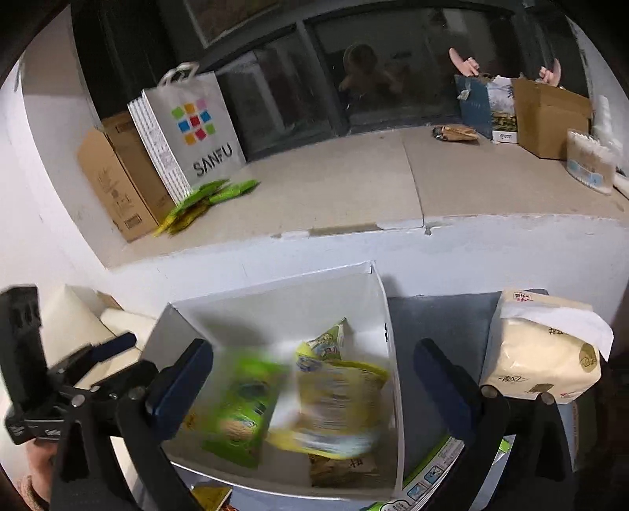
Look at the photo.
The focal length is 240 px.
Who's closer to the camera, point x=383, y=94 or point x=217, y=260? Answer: Point x=217, y=260
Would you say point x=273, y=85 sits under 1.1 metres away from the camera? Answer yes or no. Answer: Yes
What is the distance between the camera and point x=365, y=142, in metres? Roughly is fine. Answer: About 0.55 metres
